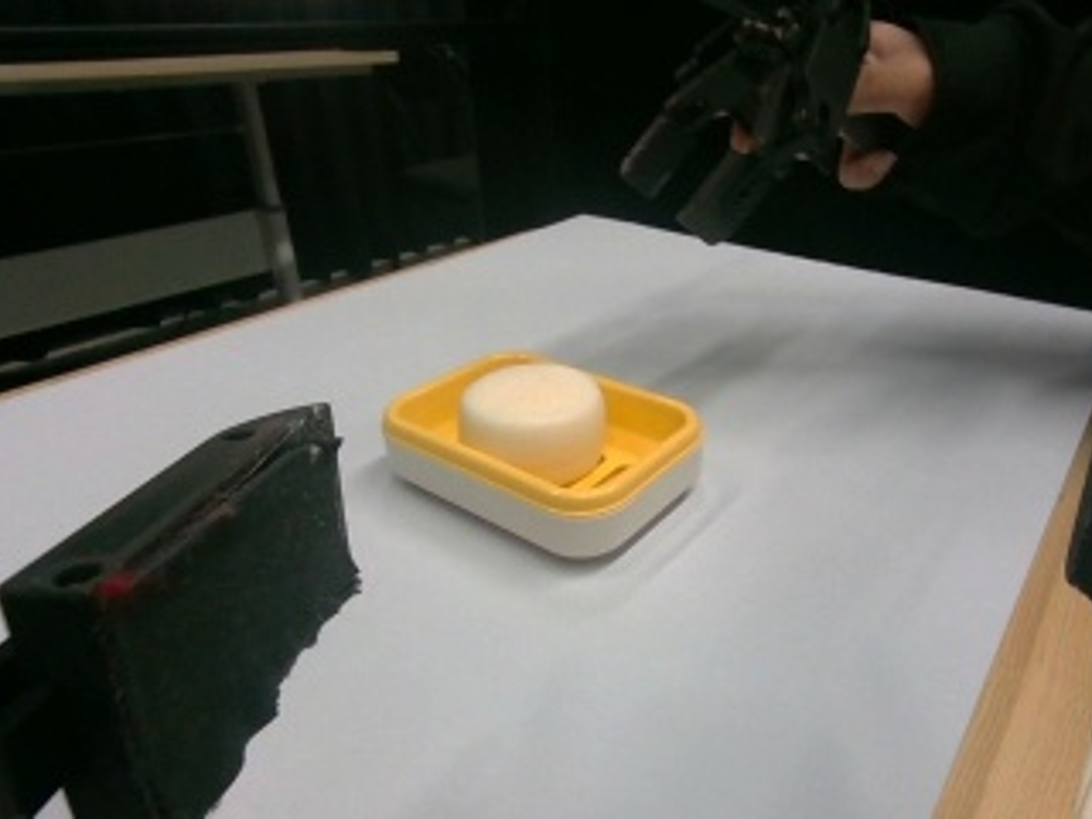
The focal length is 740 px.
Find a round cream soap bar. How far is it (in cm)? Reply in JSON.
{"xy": [534, 414], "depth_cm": 31.2}
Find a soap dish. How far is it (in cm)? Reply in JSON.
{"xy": [581, 520], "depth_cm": 28.1}
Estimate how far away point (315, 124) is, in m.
2.139
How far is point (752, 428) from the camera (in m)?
0.400
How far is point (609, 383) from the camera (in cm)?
36.3
